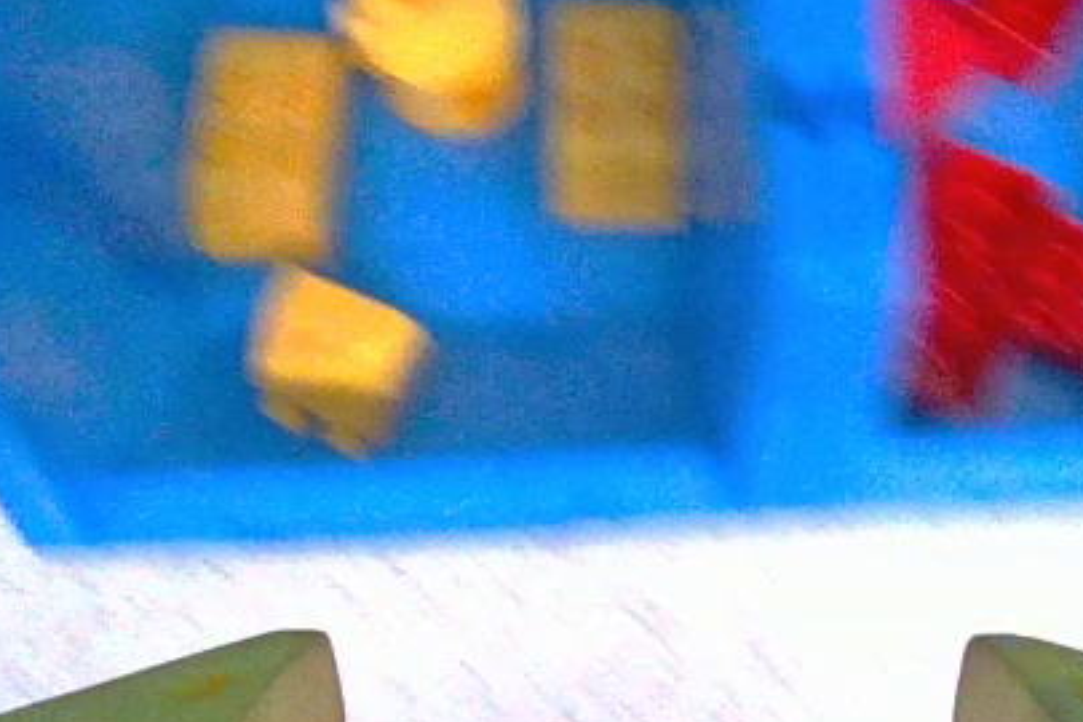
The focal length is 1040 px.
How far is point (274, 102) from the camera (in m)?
0.263
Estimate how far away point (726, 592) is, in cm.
26.2
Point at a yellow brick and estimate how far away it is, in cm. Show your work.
Location: (271, 108)
Opposite edges: (260, 260), (276, 31)
Size in pixels = √((276 - 260)² + (260 - 31)²) = 230 px
Actual size ≈ 6.0 cm
Depth = focal length × actual size / size in pixels = 1040 × 6.0 / 230 = 27.1 cm
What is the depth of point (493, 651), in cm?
25.6
